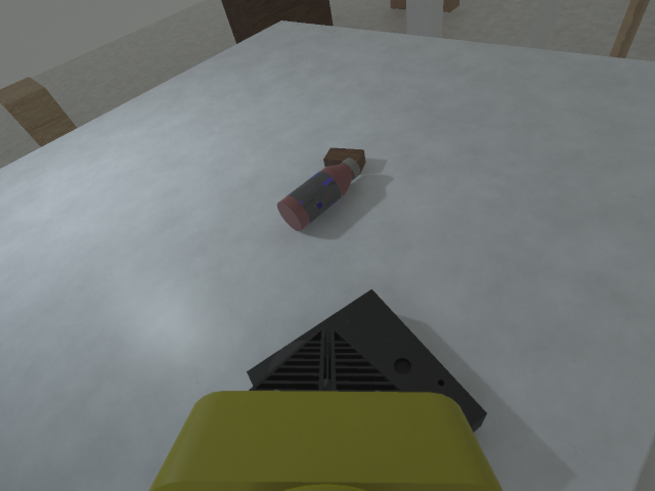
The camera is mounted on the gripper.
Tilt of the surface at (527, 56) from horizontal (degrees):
0
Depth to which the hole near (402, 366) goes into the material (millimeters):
7
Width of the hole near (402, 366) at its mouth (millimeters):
14
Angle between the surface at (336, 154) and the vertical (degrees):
89
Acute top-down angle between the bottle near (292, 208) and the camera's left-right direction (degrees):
44
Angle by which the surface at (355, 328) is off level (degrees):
0
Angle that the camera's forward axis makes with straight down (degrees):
43
